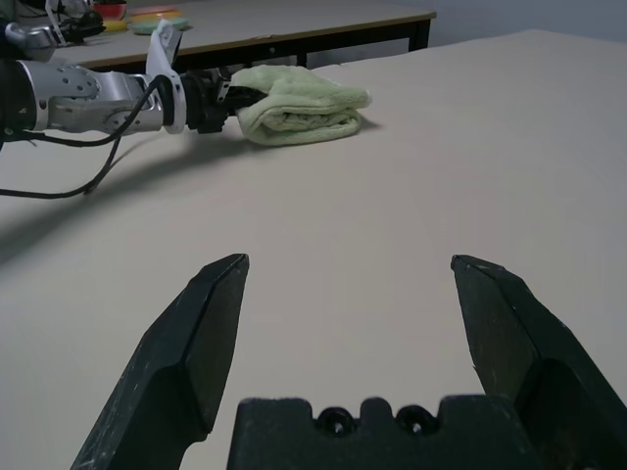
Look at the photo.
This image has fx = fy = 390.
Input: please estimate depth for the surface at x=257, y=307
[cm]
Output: 29.2 cm
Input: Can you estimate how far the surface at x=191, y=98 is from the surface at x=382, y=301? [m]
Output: 0.318 m
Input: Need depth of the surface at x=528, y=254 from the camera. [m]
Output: 0.337 m
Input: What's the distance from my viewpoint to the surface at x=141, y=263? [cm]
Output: 33.7 cm
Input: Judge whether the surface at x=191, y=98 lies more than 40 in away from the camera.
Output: No
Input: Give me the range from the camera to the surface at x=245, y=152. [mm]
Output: 502 mm
